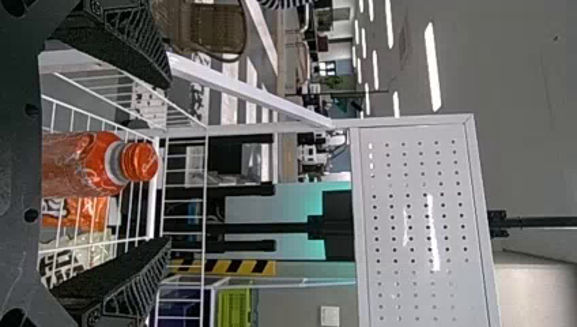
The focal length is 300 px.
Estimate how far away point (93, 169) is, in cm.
26.3
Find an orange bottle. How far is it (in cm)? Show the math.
Position in the image: (93, 164)
Edges: (98, 133), (100, 196)
Span in pixels = sqrt((100 - 98)^2 + (196 - 133)^2) = 63 px
Physical span ≈ 5.9 cm
Distance = focal length * physical span / span in pixels = 300 * 5.9 / 63 = 28.1 cm
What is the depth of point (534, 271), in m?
1.808
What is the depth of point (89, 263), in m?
0.502
